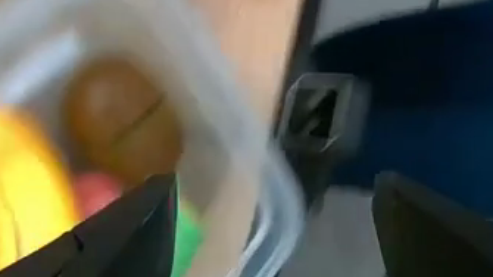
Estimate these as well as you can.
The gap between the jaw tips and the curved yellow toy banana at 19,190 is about 106 mm.
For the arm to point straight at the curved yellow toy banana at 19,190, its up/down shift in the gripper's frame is 27 mm down.
